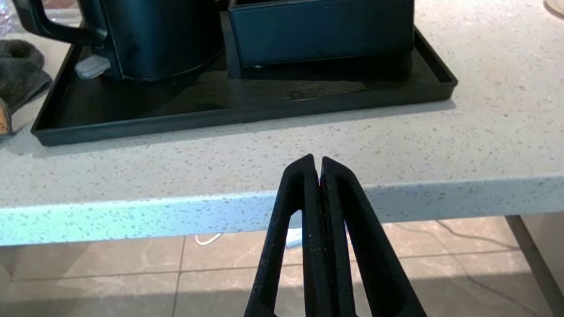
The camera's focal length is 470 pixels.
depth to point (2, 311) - 1.3 metres
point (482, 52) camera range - 0.5 metres
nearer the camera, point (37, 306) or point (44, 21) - point (44, 21)
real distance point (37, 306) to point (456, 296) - 1.2 metres
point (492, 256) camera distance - 1.4 metres
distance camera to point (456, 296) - 1.3 metres
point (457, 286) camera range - 1.3 metres
